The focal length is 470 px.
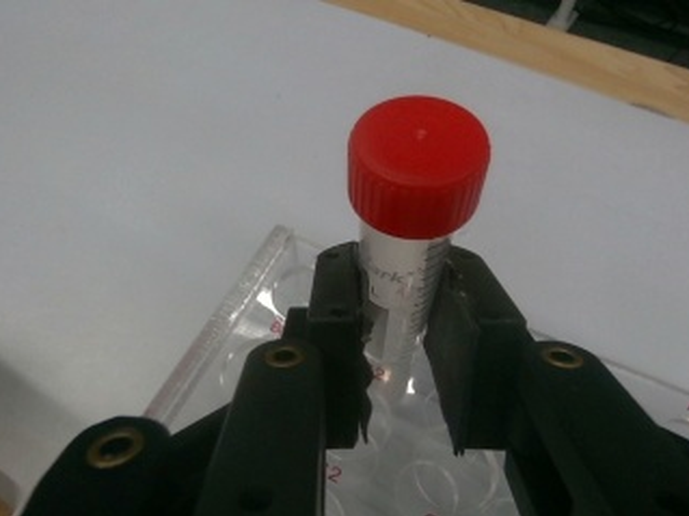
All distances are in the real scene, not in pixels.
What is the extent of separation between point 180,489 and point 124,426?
11 mm

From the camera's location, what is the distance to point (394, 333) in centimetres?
8.6

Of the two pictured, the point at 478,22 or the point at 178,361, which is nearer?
the point at 178,361

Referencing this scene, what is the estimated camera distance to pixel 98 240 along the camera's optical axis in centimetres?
21.5

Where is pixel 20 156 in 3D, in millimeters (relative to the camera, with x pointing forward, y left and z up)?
(245, 169, 53)

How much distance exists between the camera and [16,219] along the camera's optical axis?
0.222 m

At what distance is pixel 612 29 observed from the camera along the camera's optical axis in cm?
146.6

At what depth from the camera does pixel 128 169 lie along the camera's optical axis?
0.242 m

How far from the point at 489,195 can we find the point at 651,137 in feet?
0.373

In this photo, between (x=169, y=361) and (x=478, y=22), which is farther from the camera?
(x=478, y=22)

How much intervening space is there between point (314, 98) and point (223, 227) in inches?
4.15

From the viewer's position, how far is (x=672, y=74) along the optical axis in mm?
334

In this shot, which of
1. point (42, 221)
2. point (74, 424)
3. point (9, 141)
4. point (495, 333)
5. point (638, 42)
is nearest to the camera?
point (495, 333)

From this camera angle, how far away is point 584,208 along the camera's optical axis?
0.765 ft

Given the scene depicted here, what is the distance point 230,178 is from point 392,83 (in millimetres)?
120

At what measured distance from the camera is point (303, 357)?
0.070 metres

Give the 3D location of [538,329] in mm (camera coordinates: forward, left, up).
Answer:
(193, -81, -30)

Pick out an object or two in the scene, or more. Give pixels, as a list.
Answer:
- clear rack [249,292]
